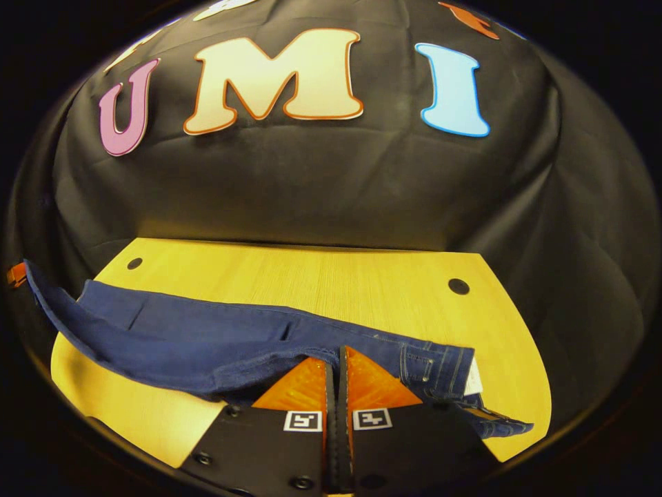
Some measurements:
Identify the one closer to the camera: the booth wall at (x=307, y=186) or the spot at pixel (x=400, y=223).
The booth wall at (x=307, y=186)
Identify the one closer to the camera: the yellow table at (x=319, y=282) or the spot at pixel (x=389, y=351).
The spot at pixel (x=389, y=351)
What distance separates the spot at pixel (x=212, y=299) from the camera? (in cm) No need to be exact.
40 cm
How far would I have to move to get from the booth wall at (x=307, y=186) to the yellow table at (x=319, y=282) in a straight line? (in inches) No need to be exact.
9 in
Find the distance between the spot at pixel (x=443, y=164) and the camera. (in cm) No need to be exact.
42 cm
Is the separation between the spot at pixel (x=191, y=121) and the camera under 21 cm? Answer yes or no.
No
